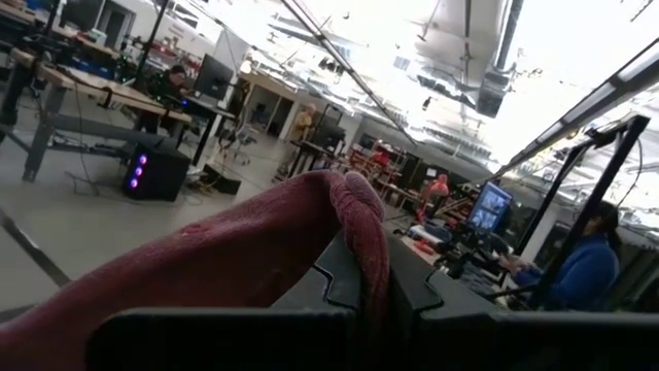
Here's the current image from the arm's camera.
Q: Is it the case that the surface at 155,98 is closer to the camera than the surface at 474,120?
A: Yes
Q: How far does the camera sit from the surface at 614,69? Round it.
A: 222 cm
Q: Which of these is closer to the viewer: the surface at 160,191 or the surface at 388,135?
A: The surface at 160,191
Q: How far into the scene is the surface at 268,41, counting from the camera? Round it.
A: 485 cm
